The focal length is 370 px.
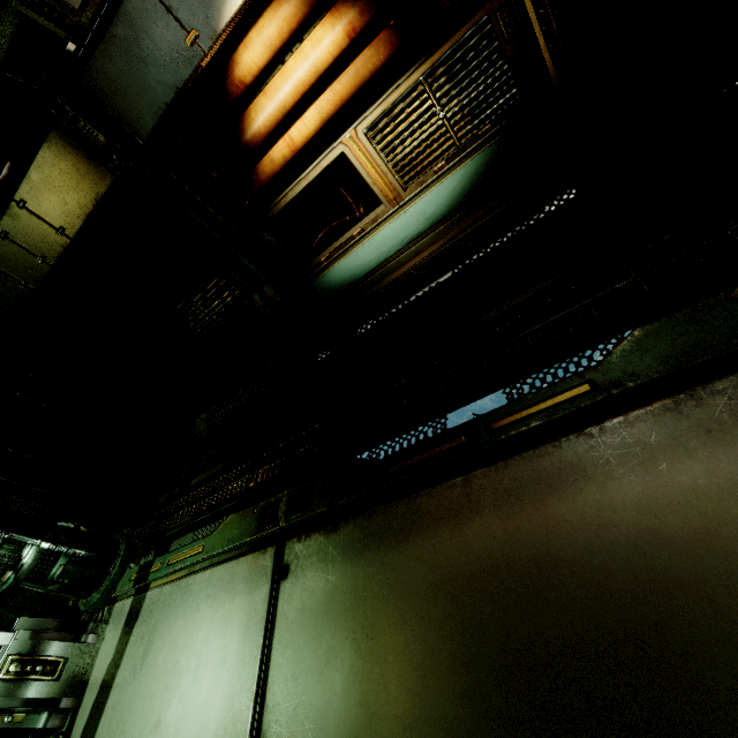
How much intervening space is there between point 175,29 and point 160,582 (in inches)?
197

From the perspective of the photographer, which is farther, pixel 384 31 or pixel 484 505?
pixel 384 31

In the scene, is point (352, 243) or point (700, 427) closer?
point (700, 427)

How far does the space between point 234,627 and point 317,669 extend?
0.95 meters

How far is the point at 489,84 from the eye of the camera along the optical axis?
11.1 feet

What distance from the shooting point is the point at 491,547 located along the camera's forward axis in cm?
191

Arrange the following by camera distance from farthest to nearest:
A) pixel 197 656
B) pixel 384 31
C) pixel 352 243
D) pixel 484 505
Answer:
pixel 352 243
pixel 384 31
pixel 197 656
pixel 484 505

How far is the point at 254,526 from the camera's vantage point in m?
3.22

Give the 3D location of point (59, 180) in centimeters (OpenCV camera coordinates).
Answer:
(-312, -190, 372)

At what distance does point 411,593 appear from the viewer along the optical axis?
205 cm

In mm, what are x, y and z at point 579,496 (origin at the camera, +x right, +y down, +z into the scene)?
(1019, 617, 1786)

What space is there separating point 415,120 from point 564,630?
4.04 metres

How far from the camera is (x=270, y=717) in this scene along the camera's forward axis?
2.18 metres

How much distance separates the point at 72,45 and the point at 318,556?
4447 mm

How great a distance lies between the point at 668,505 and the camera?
61.2 inches

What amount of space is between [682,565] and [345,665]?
1.74 meters

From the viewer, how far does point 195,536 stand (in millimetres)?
3967

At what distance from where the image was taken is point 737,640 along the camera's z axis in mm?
1247

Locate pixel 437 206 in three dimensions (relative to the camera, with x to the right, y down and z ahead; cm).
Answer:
(64, -151, 345)

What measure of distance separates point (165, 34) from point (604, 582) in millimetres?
4675

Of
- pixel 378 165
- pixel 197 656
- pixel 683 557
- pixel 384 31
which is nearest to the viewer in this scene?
pixel 683 557

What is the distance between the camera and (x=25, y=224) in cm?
402
